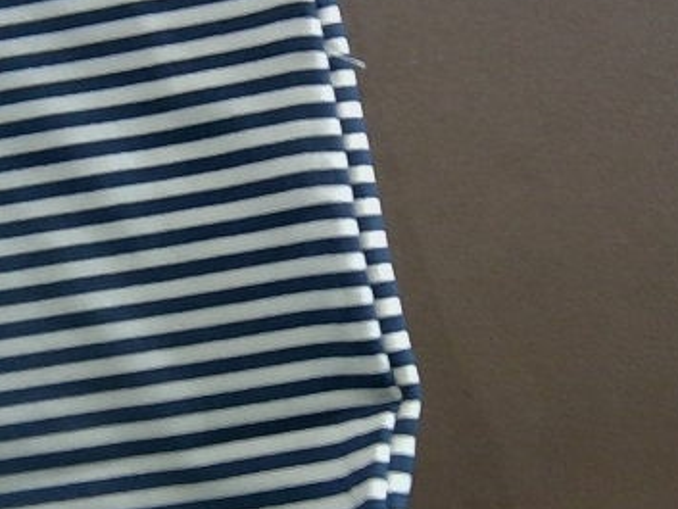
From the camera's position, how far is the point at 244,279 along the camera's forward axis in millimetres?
168

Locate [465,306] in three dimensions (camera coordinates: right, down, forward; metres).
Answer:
(0.024, 0.010, 0.170)

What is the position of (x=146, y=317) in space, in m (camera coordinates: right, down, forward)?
(-0.037, 0.012, 0.168)

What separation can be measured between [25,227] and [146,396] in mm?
40

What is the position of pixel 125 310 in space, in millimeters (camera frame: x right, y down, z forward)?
(-41, 11, 168)

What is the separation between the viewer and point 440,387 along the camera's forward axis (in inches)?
6.65

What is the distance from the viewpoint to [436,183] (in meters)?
0.171

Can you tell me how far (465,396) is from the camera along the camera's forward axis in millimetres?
169

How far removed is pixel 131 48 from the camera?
17.3 centimetres

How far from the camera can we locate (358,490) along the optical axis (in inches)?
6.32

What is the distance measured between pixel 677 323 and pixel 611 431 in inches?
0.94

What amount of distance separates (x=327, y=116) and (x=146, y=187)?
1.48 inches

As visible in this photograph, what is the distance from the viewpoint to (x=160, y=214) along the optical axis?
0.170 m

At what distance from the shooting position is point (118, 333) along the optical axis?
0.551 feet

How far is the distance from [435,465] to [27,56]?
0.112 m

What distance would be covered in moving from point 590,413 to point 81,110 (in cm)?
11.4

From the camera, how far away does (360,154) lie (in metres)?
0.170

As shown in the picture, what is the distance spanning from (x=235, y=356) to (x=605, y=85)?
88mm
